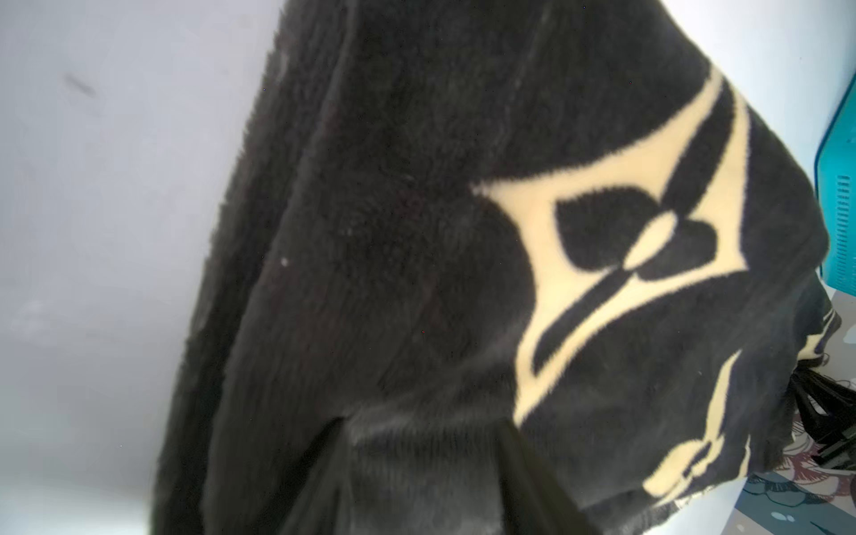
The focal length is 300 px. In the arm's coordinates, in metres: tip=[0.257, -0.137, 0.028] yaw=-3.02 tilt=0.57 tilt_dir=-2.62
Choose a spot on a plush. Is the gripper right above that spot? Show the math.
Plush: at (521, 232)
Spot straight below the gripper: (408, 408)
Offset right in the image ≈ 0.042 m
Offset up in the image ≈ 0.055 m
Image right, in the arm's axes = (cos(yaw), sin(yaw)) = (cos(-3.02), sin(-3.02)) = (-0.993, -0.121)
Image up, in the arm's axes = (-sin(yaw), cos(yaw)) = (0.121, -0.993)
Move = offset right * image right + offset up * image up = 0.042 * (-0.993, -0.121) + 0.055 * (0.121, -0.993) = (-0.035, -0.060) m
Goal = tip + move = (0.257, -0.137) + (-0.035, -0.060) = (0.222, -0.197) m
Length of the move = sqrt((-0.035)^2 + (-0.060)^2) = 0.069 m
Lined up (within 0.02 m)? 0.069 >= 0.02, so no
